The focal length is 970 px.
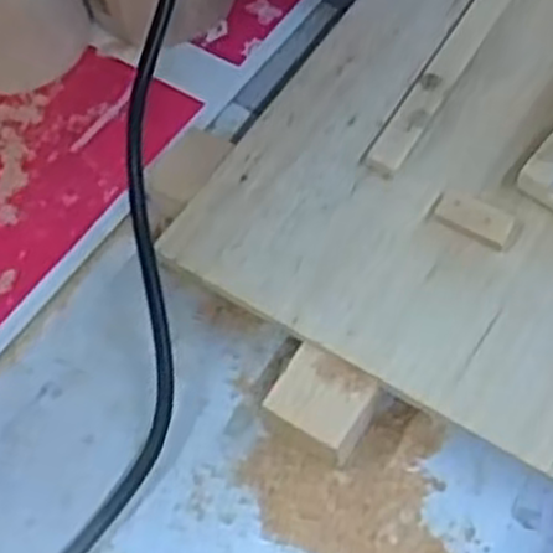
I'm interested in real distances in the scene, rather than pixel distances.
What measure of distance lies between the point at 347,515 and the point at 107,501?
0.095 metres

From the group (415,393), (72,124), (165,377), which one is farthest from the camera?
(72,124)

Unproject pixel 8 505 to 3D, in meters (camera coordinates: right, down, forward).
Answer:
(-0.104, 0.088, 0.414)

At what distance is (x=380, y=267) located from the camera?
41.3 cm

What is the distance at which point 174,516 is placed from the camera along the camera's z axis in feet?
1.324

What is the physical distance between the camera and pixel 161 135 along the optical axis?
0.493 m

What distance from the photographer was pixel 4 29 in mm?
471

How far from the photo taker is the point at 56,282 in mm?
454

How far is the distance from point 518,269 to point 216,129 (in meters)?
0.176

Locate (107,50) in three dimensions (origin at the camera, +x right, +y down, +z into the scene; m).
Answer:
(-0.090, -0.122, 0.525)

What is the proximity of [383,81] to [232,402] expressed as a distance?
0.162 m

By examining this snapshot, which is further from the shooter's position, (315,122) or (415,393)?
(315,122)

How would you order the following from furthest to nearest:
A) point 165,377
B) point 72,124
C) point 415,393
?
point 72,124 > point 165,377 > point 415,393

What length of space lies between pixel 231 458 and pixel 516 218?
154 millimetres

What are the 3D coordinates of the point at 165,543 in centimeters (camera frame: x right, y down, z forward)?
(-4.1, 10.1, 39.9)

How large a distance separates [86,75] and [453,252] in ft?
0.726

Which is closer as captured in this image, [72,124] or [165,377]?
[165,377]

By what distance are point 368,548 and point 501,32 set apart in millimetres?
247

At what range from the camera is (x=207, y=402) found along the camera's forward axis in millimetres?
425

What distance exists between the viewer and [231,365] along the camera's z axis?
431 millimetres

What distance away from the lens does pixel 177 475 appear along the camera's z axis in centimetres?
41.1

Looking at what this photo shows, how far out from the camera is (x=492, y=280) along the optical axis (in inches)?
15.87
